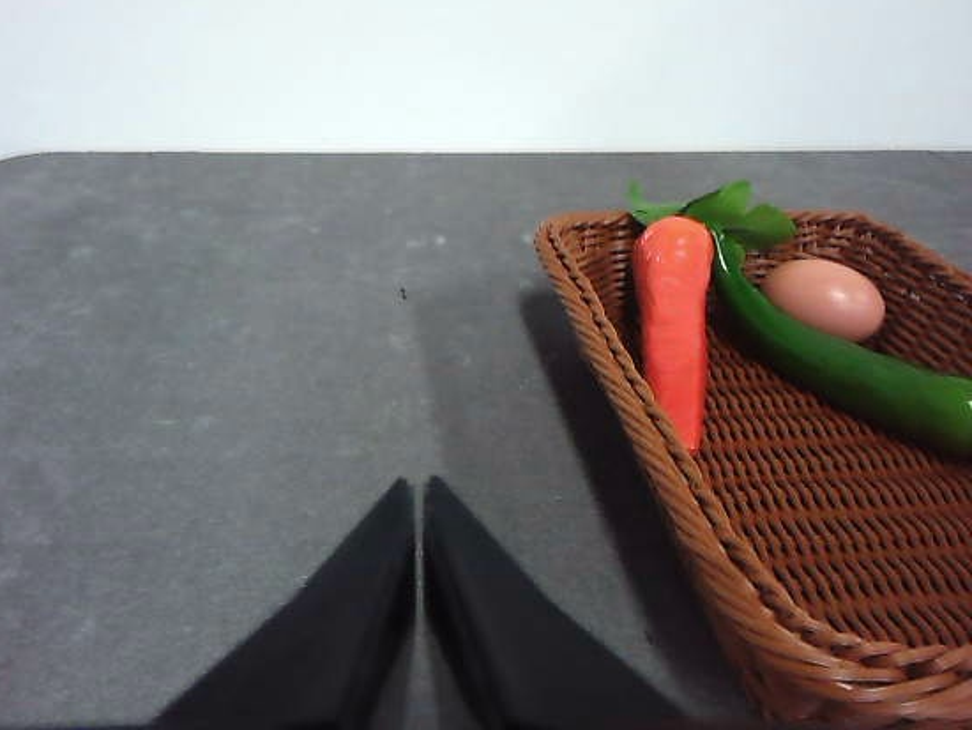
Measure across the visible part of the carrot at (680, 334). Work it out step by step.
Actual size ≈ 2.9 cm
Opposite edges: (643, 332), (706, 336)
Size in the image = √((706 − 643)² + (336 − 332)²) = 63 px
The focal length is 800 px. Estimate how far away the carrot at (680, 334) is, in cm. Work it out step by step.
Distance from the camera = focal length × actual size / size in the image = 800 × 2.9 / 63 = 36.8 cm
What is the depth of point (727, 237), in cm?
42.0
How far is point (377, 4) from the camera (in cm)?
67.0
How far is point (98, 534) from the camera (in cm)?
30.6
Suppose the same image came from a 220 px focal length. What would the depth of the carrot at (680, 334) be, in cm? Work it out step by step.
Distance from the camera = focal length × actual size / size in the image = 220 × 2.9 / 63 = 10.1 cm
